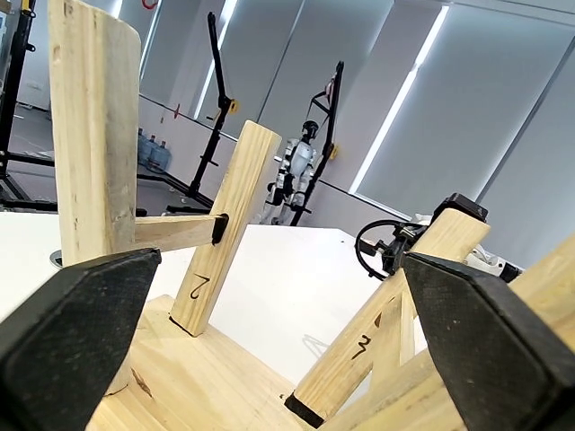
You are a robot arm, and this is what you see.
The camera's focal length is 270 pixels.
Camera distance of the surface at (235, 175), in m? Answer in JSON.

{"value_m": 0.24}

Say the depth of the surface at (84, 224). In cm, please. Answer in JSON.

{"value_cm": 12}

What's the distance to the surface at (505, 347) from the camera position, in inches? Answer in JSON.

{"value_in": 2}

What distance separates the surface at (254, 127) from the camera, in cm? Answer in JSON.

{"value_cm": 24}

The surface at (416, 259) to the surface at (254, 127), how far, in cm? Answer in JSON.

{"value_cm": 19}

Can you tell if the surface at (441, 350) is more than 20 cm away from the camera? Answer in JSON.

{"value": false}

